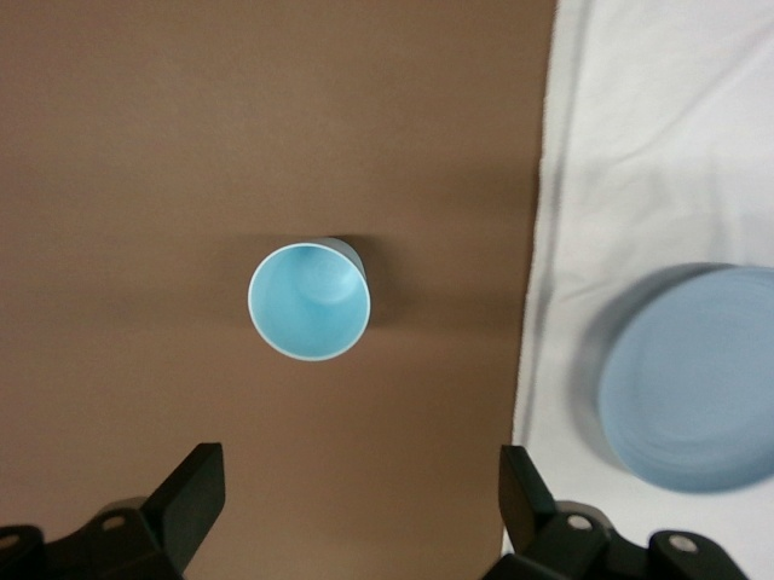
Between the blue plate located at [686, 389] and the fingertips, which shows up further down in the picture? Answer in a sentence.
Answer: In the picture, the fingertips appear further down.
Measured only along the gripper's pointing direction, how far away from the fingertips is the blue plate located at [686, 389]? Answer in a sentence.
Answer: The approach depth from the fingertips to the blue plate located at [686, 389] is about 21.8 centimeters.
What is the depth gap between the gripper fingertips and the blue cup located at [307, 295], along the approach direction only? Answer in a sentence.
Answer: The blue cup located at [307, 295] lies ahead of the gripper tips, along the gripper axis, by 21.1 centimeters.
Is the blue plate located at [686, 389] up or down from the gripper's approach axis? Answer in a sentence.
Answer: In the tool frame, the vertical direction toward the blue plate located at [686, 389] is down.
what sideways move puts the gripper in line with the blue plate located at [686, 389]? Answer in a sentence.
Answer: With respect to the gripper tips, the lateral displacement of the blue plate located at [686, 389] is 25.4 centimeters to the right.
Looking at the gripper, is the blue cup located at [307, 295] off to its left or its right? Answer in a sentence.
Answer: From the hand's current position, the blue cup located at [307, 295] is to the left.
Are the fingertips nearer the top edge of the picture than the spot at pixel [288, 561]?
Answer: Yes.
